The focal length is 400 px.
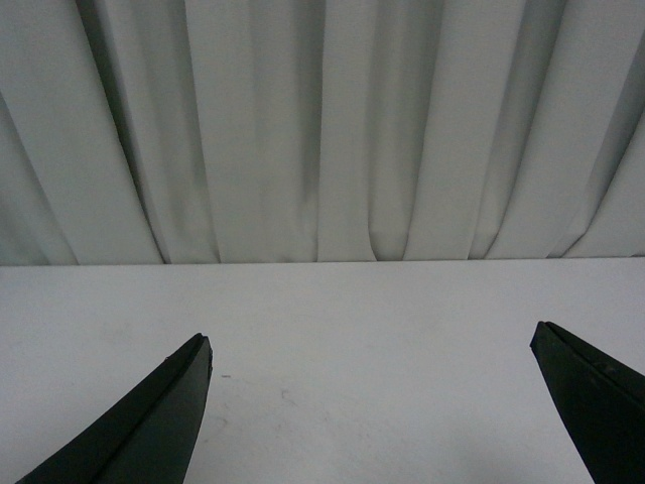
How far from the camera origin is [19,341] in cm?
47.8

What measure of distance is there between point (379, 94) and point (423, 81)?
5.4 centimetres

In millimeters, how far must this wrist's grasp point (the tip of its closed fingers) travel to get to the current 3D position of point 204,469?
312

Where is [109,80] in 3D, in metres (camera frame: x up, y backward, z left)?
(0.195, -0.465, 0.249)

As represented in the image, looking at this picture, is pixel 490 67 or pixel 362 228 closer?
pixel 490 67

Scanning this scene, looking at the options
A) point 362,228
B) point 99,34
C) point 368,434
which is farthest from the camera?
point 362,228

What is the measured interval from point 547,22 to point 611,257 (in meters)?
0.377

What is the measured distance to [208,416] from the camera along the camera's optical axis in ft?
1.257

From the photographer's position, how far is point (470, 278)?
573mm

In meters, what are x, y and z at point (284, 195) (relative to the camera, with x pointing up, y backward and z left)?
(0.069, -0.537, 0.051)

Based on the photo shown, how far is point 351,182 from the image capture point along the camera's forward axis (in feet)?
1.705

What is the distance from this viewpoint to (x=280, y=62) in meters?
0.441

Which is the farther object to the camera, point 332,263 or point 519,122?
point 332,263

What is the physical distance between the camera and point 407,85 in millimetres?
467

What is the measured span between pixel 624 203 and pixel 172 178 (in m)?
0.602

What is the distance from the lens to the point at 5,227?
575mm

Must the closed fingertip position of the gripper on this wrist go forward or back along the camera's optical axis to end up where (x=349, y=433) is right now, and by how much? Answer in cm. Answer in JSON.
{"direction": "forward", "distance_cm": 26.7}

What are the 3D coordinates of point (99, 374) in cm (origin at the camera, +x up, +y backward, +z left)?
(-13.9, -43.4, 24.4)

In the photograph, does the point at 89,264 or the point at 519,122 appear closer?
the point at 519,122

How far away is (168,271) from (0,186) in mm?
243

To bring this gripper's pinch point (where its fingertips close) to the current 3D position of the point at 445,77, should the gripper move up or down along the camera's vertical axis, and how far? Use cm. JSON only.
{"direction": "up", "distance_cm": 20.9}

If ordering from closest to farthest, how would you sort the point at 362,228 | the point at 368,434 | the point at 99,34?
1. the point at 368,434
2. the point at 99,34
3. the point at 362,228

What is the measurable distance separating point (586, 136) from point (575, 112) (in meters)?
0.036

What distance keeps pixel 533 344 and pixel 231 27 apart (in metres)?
0.428

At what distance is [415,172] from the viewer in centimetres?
52.7

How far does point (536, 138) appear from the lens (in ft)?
1.559

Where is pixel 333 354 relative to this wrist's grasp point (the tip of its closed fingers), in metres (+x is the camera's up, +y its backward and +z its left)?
(-0.099, -0.353, -0.004)
